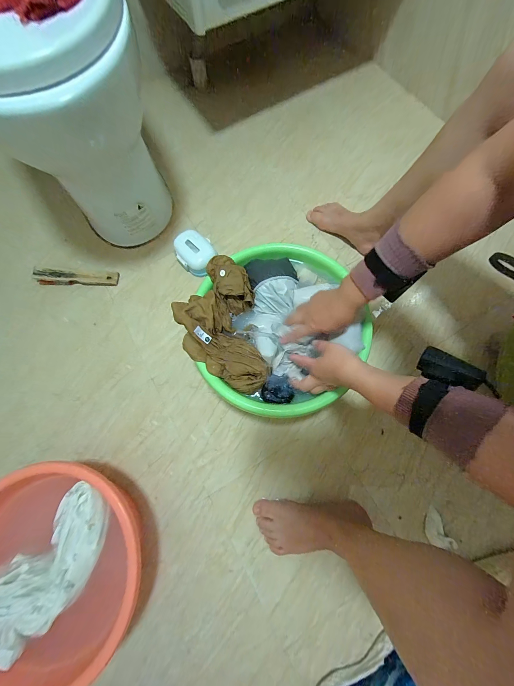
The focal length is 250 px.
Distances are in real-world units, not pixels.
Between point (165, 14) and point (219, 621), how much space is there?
5.060 ft

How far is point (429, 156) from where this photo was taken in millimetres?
445

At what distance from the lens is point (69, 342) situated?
65.9 cm

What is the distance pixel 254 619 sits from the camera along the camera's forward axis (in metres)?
0.508

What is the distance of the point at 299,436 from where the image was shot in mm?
578

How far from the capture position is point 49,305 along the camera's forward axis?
694 mm

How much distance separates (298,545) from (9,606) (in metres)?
0.511

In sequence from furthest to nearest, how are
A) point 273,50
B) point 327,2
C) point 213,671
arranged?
point 273,50 > point 327,2 > point 213,671

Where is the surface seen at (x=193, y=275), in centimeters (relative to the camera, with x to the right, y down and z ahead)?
(-17.8, -18.6, 70.7)

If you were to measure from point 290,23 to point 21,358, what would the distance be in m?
1.205

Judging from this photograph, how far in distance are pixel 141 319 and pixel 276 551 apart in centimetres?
61.1

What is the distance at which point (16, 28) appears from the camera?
32.8cm

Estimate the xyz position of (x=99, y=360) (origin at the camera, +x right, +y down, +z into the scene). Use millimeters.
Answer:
(-396, 45, 639)

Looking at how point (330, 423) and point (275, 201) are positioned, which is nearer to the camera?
point (330, 423)

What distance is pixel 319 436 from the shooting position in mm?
582

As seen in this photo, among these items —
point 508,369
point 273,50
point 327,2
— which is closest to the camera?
point 508,369

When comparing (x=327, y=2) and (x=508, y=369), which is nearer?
(x=508, y=369)

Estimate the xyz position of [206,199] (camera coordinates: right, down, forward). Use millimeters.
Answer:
(-156, -439, 780)

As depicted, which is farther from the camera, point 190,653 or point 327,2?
point 327,2

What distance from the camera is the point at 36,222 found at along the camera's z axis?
0.703 m

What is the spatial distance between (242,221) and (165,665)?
3.313 ft

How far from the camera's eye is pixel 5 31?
32.9 cm

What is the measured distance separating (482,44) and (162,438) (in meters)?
1.332
